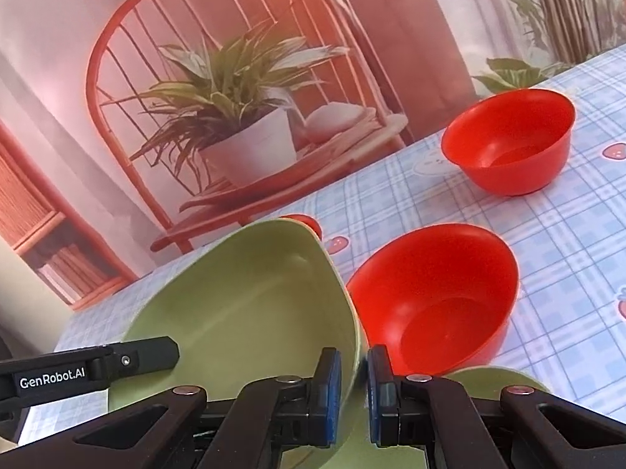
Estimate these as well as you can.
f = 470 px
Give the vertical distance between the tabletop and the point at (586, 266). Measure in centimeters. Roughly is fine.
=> 0cm.
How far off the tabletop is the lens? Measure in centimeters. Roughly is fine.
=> 24cm.
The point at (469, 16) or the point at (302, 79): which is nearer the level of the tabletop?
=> The point at (469, 16).
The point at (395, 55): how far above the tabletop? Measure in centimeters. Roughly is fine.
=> 5cm.
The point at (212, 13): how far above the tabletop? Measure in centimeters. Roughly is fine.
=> 23cm.
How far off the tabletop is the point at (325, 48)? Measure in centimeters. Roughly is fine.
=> 11cm.
